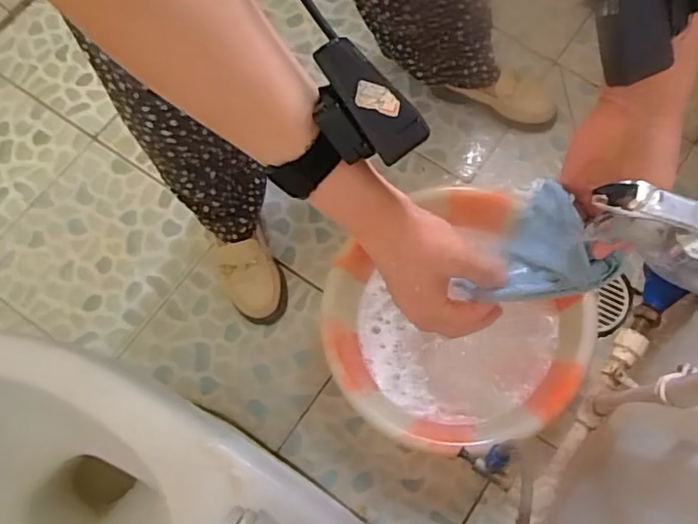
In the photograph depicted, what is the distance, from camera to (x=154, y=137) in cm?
70.7

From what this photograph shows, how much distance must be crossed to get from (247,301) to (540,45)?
73.1cm

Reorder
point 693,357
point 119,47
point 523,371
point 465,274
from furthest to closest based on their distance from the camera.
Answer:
point 523,371 > point 693,357 > point 465,274 > point 119,47

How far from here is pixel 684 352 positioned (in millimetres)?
663

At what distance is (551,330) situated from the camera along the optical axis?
2.756 ft

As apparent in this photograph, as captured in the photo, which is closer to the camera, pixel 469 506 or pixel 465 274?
pixel 465 274

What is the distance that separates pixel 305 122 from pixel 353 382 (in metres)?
0.540

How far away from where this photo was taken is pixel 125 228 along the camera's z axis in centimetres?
107.1

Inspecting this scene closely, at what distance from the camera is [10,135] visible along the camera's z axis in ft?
3.844

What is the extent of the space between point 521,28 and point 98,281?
2.925ft

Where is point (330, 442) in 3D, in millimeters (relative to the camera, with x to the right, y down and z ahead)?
(-21, 294, 918)

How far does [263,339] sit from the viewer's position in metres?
0.967

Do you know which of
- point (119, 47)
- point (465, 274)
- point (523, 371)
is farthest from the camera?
point (523, 371)

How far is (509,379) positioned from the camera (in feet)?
2.721

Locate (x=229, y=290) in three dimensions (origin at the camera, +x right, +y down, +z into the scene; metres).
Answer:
(-0.186, 0.051, 0.986)

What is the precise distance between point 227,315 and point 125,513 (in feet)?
1.044

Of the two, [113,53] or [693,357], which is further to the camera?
[693,357]

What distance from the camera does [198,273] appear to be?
1.013m

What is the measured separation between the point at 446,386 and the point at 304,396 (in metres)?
0.231

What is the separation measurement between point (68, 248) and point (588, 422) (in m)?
0.896

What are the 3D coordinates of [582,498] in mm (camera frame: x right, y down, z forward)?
(296, 301, 652)

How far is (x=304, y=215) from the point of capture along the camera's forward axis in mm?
1017

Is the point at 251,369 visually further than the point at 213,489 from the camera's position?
Yes
